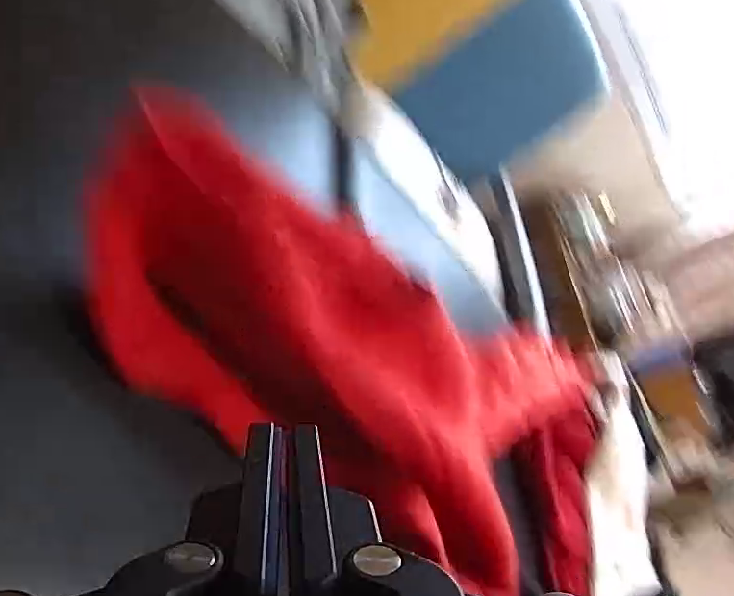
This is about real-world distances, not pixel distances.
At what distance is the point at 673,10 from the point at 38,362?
167.7cm

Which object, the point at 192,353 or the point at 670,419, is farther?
the point at 670,419

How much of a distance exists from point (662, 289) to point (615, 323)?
0.38m

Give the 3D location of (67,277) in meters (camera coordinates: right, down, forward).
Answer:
(-0.133, -0.009, 0.240)

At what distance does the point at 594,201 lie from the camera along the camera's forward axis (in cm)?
173.5

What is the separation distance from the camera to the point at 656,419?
7.352 feet

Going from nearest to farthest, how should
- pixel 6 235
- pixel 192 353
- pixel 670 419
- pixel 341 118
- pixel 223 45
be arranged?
pixel 6 235, pixel 192 353, pixel 223 45, pixel 341 118, pixel 670 419

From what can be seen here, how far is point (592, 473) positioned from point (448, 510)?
0.43m

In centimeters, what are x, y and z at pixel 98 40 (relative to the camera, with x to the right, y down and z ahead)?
(-16.3, -16.1, 31.6)

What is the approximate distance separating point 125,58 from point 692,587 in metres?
3.20

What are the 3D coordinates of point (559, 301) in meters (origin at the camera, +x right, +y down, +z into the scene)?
(0.533, 0.012, 1.575)

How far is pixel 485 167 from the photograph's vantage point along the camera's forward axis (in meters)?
1.26

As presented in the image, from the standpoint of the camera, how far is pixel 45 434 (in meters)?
0.20

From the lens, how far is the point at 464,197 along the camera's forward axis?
3.695 feet

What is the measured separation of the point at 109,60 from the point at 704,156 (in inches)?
75.04

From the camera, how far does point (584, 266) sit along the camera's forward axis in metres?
1.66

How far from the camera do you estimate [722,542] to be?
244.9 cm

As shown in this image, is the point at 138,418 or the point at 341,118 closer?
the point at 138,418

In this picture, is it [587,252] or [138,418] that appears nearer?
[138,418]

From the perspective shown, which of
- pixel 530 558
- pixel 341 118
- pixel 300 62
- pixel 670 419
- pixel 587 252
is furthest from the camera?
pixel 670 419

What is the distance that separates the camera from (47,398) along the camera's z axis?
0.21 m

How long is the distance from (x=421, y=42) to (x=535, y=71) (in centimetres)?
26.2

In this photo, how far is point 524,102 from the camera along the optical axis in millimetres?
1171
